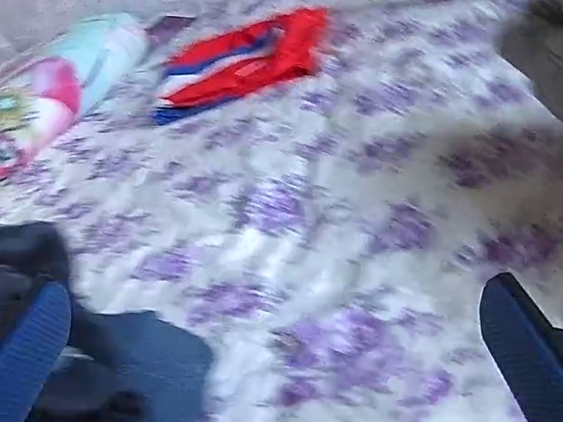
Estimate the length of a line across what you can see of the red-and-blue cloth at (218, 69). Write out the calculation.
Actual size ≈ 22.6 cm
Edges: (159, 91), (322, 33)
Apparent size = √((322 - 159)² + (91 - 33)²) = 173 px
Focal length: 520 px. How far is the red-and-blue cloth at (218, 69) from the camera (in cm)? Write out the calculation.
Distance from the camera = focal length × actual size / apparent size = 520 × 22.6 / 173 = 67.9 cm
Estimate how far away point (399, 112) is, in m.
0.43
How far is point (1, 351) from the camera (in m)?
0.08
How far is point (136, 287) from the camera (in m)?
0.32
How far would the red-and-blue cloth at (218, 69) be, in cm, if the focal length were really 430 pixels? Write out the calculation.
Distance from the camera = focal length × actual size / apparent size = 430 × 22.6 / 173 = 56.2 cm
